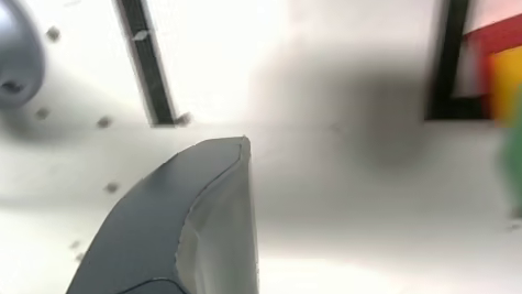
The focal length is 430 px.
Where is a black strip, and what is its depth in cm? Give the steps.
Pixel: (137, 22)
Endpoints: (122, 24), (148, 16)
Size in pixels = sqrt((148 - 122)^2 + (24 - 16)^2) = 27 px
Physical size ≈ 1.8 cm
Distance from the camera = focal length * physical size / size in pixels = 430 * 1.8 / 27 = 28.7 cm
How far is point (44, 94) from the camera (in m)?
0.321
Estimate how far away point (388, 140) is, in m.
0.292
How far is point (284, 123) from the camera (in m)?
0.299
